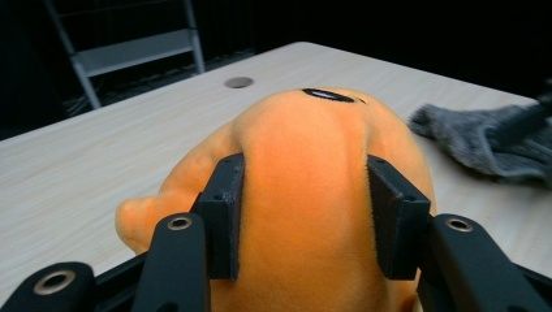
the depth at pixel column 169, row 120, in cm? A rough figure will do. Return JSON.
Answer: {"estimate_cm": 39}
Pixel column 210, row 39 closer than pixel column 438, row 250? Return JSON.
Answer: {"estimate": false}
Please tell me the depth of pixel column 505, row 129 as seen from the camera. (in cm) A rough figure will do. Return JSON.
Answer: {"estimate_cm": 24}
Which one is less deep in the scene, pixel column 240, row 109 or the round orange plush toy seen at column 306, row 189? Return JSON.
Answer: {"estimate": "round orange plush toy seen at column 306, row 189"}
Which is the far one, pixel column 279, row 233 or pixel column 151, row 43? Return JSON.
Answer: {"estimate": "pixel column 151, row 43"}
